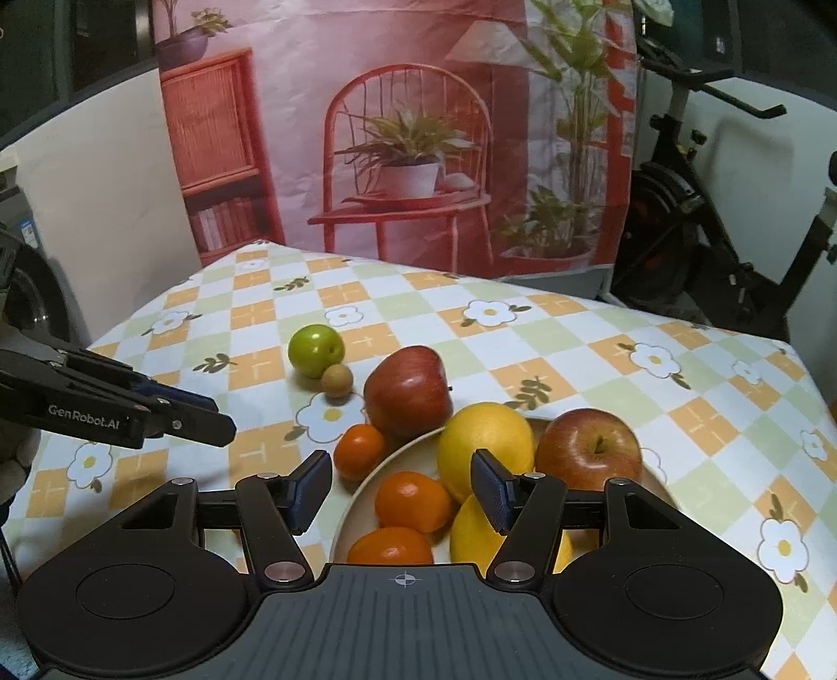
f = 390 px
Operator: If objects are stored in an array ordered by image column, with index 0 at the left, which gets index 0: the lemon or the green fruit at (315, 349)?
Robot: the green fruit
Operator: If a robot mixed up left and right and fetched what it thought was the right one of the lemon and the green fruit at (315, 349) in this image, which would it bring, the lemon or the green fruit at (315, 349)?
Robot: the green fruit
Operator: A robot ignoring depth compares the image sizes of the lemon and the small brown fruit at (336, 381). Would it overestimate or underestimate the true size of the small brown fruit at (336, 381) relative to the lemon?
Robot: underestimate
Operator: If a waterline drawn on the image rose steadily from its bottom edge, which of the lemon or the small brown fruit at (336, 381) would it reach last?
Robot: the small brown fruit
